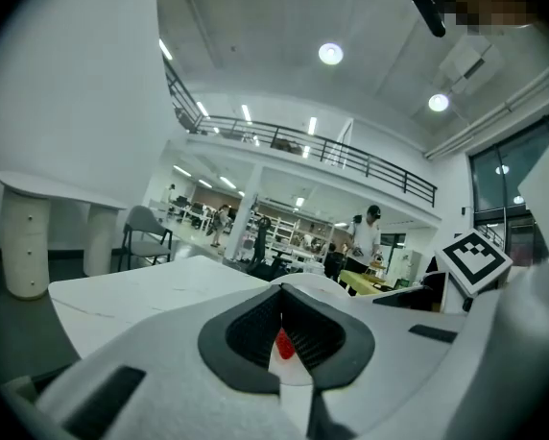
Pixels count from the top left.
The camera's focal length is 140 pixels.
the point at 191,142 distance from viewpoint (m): 3.54
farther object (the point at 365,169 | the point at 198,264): point at 365,169
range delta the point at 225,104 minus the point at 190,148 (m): 1.58
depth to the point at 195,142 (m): 3.53
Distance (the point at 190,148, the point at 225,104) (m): 3.42
